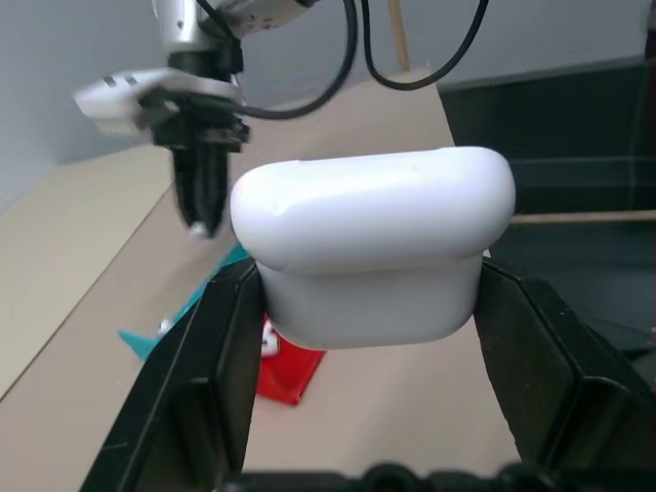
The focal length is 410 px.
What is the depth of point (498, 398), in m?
0.083
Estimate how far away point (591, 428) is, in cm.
6.1
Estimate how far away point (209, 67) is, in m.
0.315
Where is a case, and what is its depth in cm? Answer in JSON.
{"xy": [375, 241], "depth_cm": 7.3}
